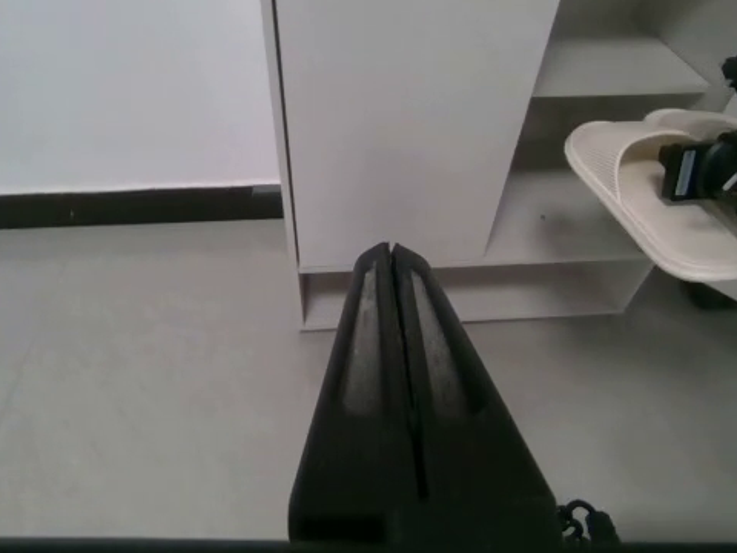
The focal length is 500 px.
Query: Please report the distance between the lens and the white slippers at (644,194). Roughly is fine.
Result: Depth: 39 cm.
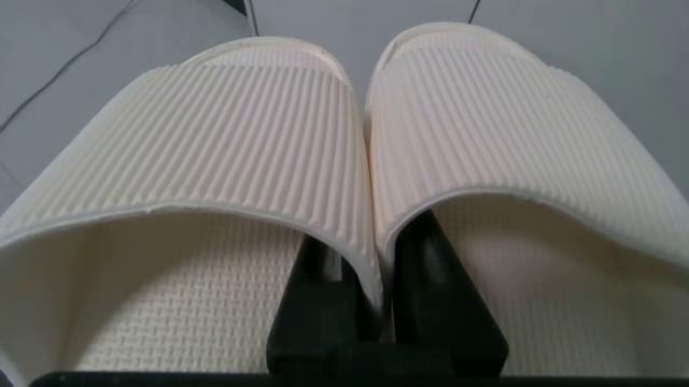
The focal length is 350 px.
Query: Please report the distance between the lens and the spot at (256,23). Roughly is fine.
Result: Depth: 68 cm.
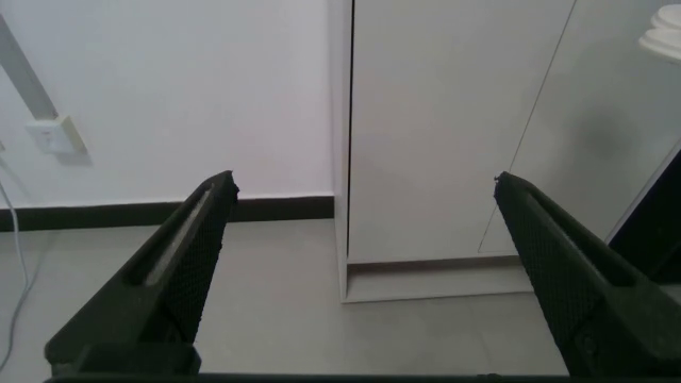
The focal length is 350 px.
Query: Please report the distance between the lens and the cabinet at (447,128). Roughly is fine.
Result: Depth: 42 cm.
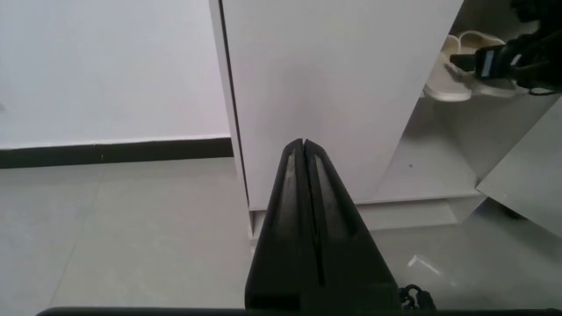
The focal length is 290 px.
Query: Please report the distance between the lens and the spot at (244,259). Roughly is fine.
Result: Depth: 55 cm.
